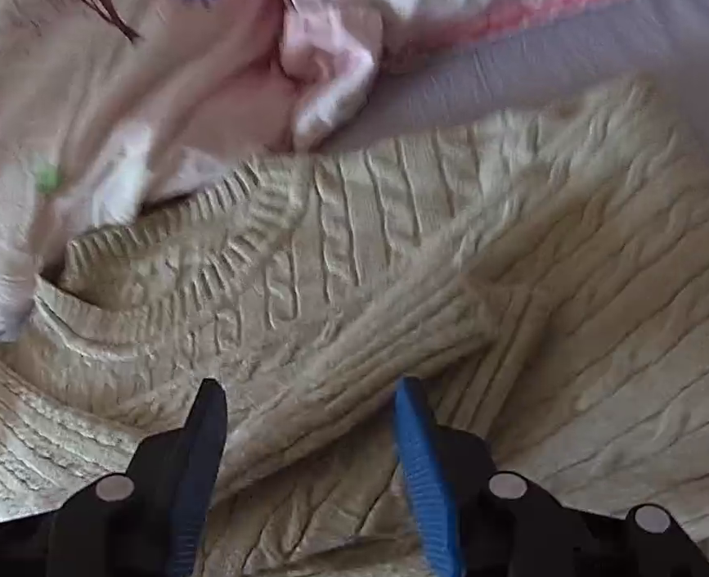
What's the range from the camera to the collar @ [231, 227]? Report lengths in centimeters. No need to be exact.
approx. 25 cm

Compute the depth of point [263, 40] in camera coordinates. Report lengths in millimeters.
approx. 235 mm

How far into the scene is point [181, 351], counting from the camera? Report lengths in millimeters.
approx. 224 mm

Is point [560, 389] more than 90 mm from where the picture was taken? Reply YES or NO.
YES

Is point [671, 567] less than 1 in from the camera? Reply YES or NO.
NO

